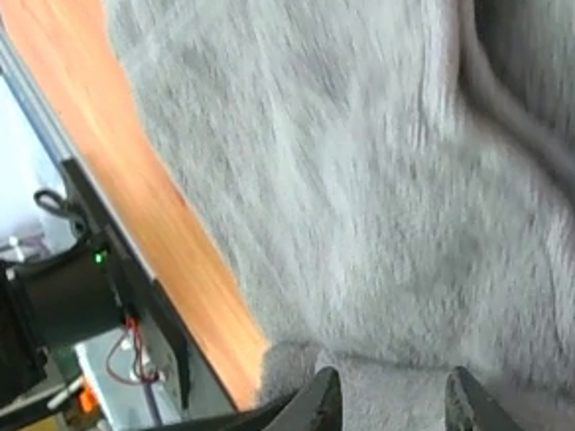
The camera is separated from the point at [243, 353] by 37 cm.
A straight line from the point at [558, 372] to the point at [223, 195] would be 13 cm long.
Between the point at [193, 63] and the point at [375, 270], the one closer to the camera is the point at [375, 270].
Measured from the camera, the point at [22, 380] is 49 cm away.
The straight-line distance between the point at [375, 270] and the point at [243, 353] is 22 cm.
